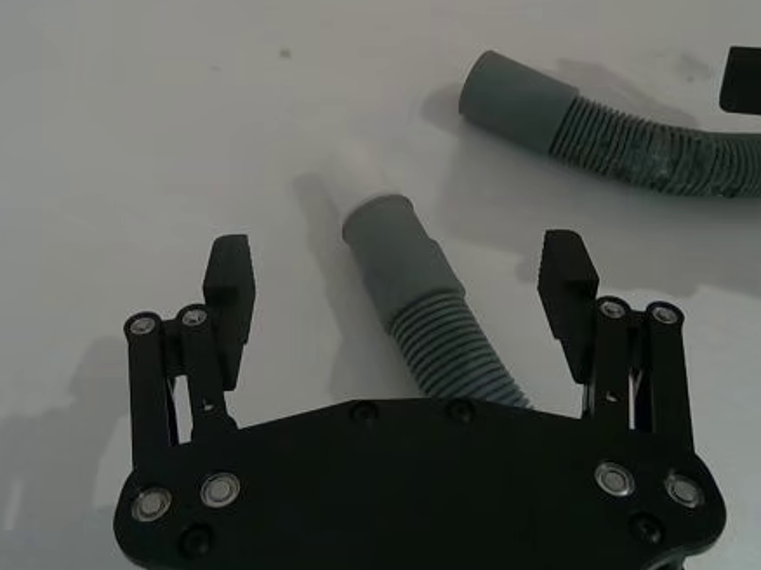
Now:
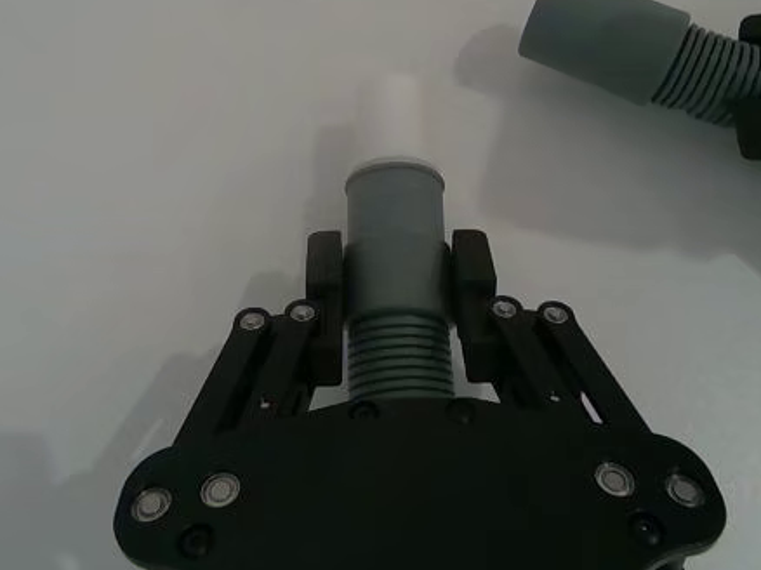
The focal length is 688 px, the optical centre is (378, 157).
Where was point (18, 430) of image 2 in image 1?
[43, 370]
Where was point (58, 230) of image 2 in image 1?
[89, 226]
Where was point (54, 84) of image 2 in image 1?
[97, 119]
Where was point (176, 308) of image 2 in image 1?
[182, 290]
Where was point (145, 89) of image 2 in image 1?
[170, 130]
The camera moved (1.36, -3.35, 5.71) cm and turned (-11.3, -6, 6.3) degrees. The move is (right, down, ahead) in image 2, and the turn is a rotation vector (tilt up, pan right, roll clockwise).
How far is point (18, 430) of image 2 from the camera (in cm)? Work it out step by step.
Same point in image 1: (43, 370)
Lens distortion: small
Corrected for the turn = (43, 370) rotated by (11.3, 6, -6.3) degrees = (156, 251)
Disparity in y = 251 - 430 = -179 px
Pixels from centre = 251 - 157 = 94 px
Depth = (focal length * move down - pixels from centre * move ahead) / disparity = (688 * (-3.35) - 94 * 5.71) / (-179) = (-2304.8 - 536.74) / (-179) = -2841.54 / (-179) = 15.9 cm
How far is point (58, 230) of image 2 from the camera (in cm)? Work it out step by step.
Same point in image 1: (89, 226)
Lens distortion: small
Corrected for the turn = (89, 226) rotated by (11.3, 6, -6.3) degrees = (173, 116)
Disparity in x = 173 - 58 = 115 px
Pixels from centre = 173 - 378 = -205 px
Depth = (focal length * move right - pixels from centre * move ahead) / disparity = (688 * 1.36 - (-205) * 5.71) / 115 = (935.68 - (-1170.55)) / 115 = 2106.23 / 115 = 18.3 cm
